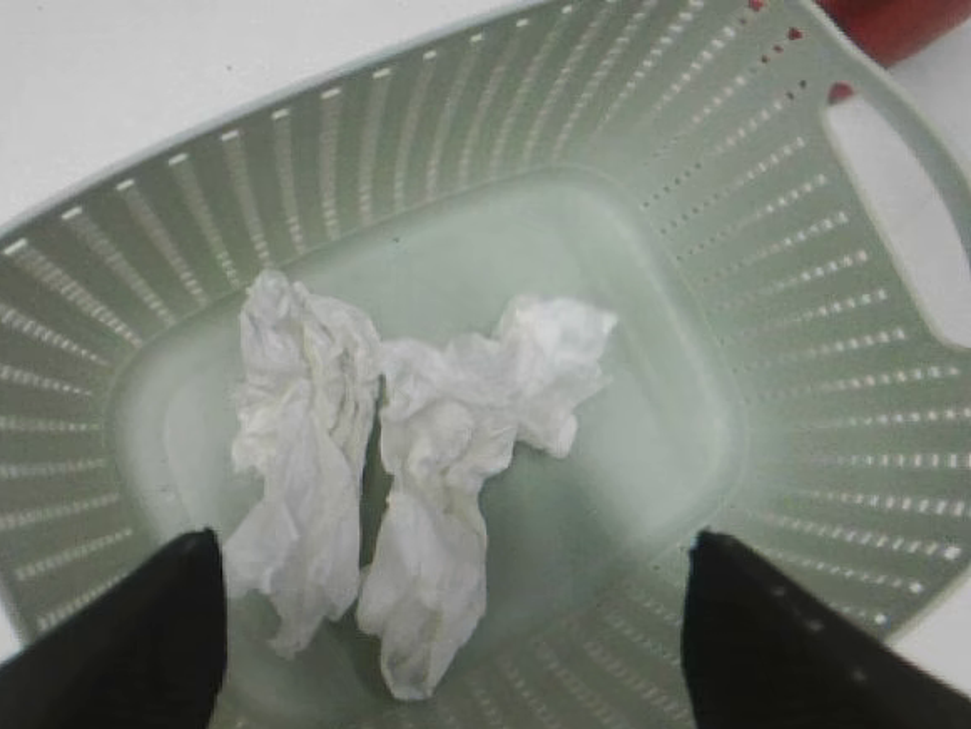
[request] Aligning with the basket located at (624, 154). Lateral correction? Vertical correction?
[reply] 5.8 cm right and 4.6 cm up
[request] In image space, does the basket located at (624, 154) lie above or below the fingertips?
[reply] Above
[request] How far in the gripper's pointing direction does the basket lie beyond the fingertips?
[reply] About 18.3 cm
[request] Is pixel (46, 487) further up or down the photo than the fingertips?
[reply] Up
